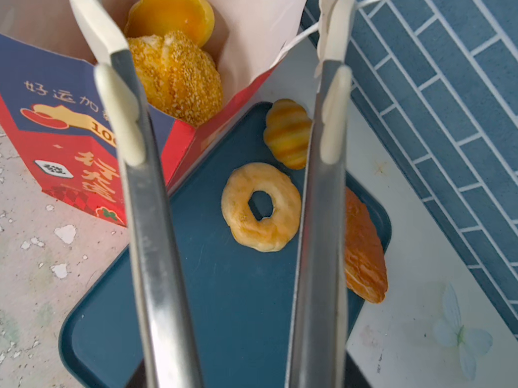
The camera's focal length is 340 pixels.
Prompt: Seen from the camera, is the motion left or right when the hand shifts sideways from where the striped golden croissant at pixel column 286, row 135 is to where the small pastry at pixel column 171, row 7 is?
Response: left

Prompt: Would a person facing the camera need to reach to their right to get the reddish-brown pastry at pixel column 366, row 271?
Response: no

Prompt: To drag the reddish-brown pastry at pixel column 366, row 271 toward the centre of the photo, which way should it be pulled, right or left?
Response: left

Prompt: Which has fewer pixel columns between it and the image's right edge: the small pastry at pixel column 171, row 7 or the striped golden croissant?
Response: the striped golden croissant

